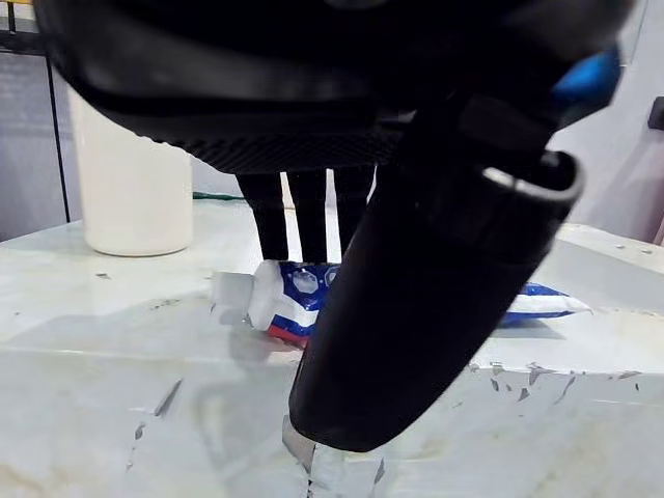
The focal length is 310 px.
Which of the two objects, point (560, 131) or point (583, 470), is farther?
point (560, 131)

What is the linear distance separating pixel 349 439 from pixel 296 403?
15 mm

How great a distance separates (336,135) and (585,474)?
245mm

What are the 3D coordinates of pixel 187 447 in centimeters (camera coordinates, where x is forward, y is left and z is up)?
(15.2, 7.6, -8.9)

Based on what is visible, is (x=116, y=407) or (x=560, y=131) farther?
(x=560, y=131)

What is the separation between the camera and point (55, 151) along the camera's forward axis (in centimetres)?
57.0

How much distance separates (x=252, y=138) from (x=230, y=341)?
0.369 feet

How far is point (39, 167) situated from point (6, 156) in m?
0.061

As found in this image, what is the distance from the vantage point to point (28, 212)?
0.600 meters

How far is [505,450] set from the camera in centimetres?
17.4

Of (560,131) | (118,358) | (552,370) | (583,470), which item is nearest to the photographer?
(118,358)

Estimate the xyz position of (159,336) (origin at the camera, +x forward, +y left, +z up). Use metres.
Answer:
(0.149, 0.088, -0.035)

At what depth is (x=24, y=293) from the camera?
18.1 cm

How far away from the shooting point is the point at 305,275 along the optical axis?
0.507ft

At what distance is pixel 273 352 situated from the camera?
0.462 feet

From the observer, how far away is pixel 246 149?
67 millimetres

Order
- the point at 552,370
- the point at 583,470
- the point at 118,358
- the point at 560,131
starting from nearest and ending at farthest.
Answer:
1. the point at 118,358
2. the point at 552,370
3. the point at 583,470
4. the point at 560,131

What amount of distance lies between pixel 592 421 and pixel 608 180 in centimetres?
74.1

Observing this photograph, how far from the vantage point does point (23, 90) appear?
21.03 inches

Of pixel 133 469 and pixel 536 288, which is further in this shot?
pixel 536 288

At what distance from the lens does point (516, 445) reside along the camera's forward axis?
0.174 m

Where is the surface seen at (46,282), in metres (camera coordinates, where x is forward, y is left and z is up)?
(0.197, 0.189, -0.013)

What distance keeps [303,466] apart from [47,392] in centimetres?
12.3
